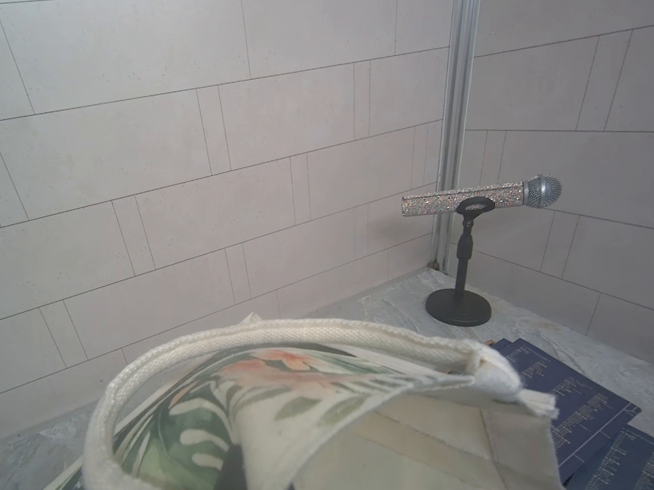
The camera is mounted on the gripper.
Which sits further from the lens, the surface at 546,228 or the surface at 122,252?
The surface at 546,228.
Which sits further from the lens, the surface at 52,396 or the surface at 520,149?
The surface at 520,149.
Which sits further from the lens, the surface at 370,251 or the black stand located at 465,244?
The surface at 370,251.
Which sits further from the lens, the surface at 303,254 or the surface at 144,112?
The surface at 303,254.
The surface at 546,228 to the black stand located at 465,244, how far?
Roughly 16.1cm.
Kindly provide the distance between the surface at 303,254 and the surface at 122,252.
Roughly 35.9cm.
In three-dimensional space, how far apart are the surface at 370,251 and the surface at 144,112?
Roughly 55.4cm.
